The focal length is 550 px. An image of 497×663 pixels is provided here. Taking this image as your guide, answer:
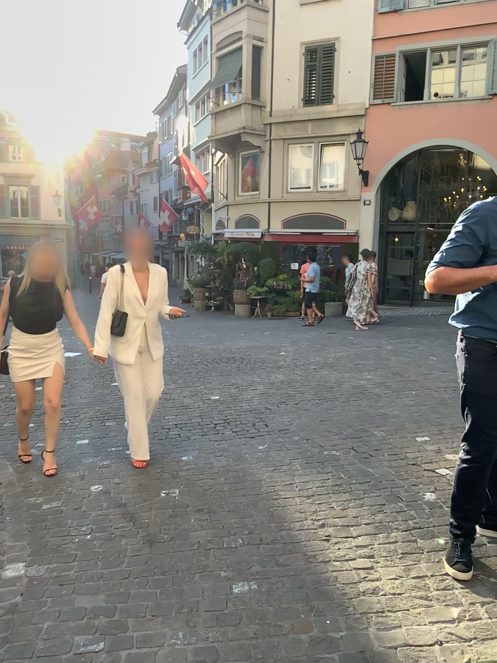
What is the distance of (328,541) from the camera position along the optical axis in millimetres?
2719

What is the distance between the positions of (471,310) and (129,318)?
2.30 m

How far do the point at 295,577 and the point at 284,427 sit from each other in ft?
7.45

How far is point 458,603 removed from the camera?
2.16m

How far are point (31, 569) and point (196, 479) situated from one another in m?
1.27

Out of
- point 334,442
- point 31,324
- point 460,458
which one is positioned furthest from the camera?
point 334,442

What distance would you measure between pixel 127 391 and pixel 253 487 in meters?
1.09

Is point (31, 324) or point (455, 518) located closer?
point (455, 518)

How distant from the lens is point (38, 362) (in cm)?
366

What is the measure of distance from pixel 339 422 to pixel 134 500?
2049 mm

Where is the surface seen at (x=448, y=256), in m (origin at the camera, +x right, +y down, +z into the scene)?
(0.85, -0.29, 2.33)

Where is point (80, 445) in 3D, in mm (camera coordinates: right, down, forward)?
(-1324, 959, 4363)

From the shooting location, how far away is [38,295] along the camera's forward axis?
3.62 meters

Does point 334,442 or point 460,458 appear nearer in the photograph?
point 460,458

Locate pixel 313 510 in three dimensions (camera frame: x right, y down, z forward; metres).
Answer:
(0.37, 1.04, 3.08)

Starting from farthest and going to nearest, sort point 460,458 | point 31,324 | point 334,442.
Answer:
point 334,442
point 31,324
point 460,458

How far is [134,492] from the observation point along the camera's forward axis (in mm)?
3428

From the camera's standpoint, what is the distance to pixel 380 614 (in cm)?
211

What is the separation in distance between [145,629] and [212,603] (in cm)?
29

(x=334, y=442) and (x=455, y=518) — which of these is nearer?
(x=455, y=518)

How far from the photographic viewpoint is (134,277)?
3.72 metres

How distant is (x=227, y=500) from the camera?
3252mm

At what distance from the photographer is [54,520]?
9.99ft
